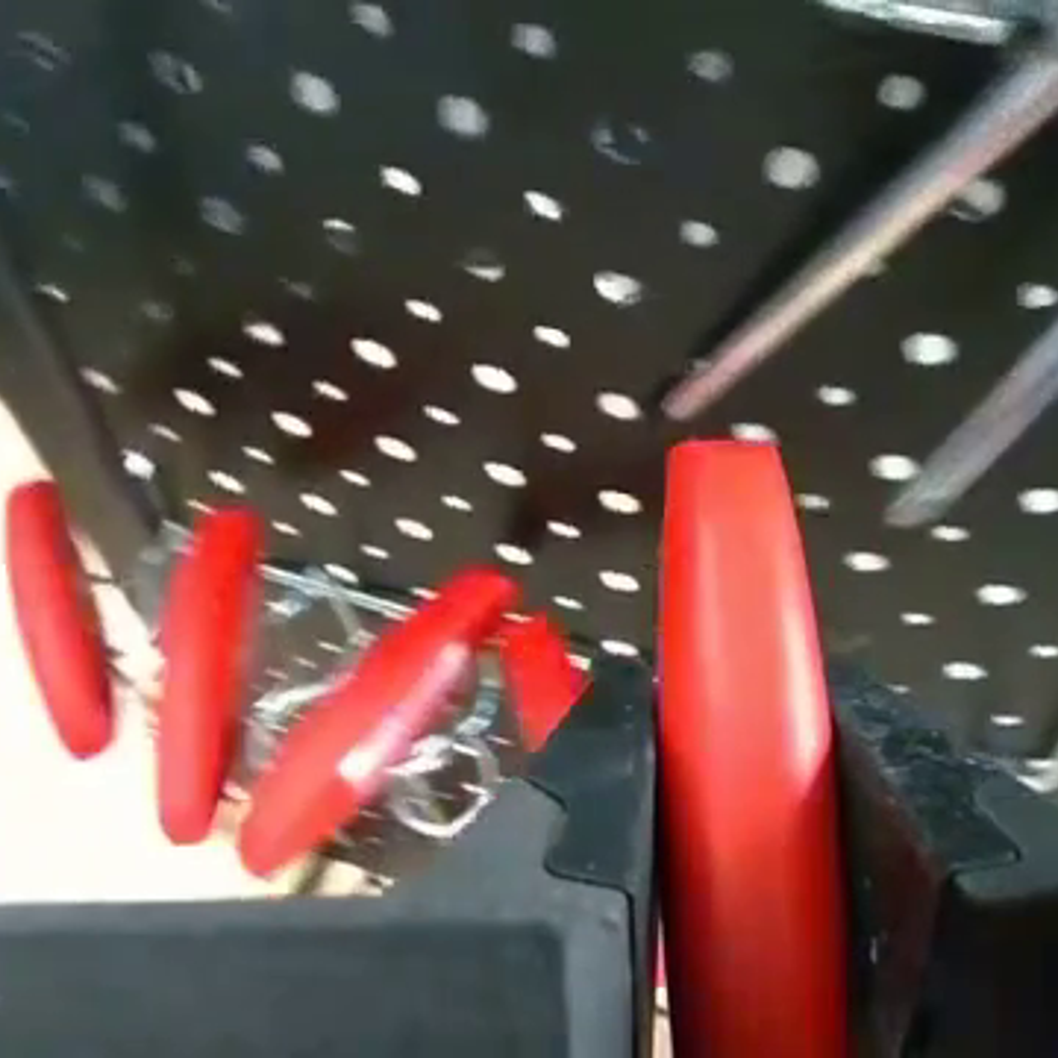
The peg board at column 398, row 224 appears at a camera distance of 16.1 cm.
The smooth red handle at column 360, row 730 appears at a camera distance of 18.2 cm.
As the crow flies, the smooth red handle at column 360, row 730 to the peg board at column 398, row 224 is 9.3 cm.
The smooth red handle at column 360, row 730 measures 1.8 cm across.
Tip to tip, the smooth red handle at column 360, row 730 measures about 7.5 cm.
